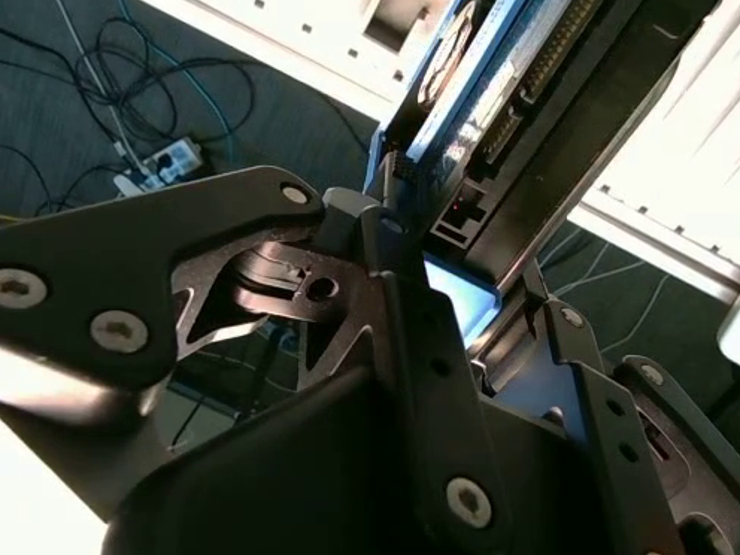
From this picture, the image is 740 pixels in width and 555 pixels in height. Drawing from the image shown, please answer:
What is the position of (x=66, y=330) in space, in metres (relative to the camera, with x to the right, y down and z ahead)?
(-0.034, 0.006, 0.067)

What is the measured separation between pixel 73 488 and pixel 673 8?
0.390ft

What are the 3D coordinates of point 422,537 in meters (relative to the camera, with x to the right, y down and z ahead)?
(0.006, 0.028, 0.063)

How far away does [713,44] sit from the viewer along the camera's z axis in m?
0.42

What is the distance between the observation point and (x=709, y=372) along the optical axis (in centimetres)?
165.2

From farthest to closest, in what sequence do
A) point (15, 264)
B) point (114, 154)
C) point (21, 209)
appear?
point (21, 209) > point (114, 154) > point (15, 264)

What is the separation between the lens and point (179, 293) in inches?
3.69

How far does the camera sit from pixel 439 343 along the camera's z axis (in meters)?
0.09

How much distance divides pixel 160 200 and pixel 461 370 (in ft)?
0.17

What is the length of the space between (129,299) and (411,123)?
132mm

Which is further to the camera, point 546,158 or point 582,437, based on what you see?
point 546,158

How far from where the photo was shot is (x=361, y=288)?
104 mm

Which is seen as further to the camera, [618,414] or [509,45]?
[509,45]

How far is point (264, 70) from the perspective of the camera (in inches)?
51.78

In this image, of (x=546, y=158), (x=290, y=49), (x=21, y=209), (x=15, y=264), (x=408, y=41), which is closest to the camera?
(x=15, y=264)

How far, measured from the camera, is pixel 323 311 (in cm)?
11.5

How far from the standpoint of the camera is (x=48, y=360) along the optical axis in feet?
0.21

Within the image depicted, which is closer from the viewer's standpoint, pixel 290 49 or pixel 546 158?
pixel 546 158

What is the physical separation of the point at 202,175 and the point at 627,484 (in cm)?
146.2

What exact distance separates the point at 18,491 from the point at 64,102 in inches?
61.55

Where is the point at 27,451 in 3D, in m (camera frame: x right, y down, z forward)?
(-0.036, 0.018, 0.064)

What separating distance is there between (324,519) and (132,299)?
0.04 m

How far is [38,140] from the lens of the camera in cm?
146.2
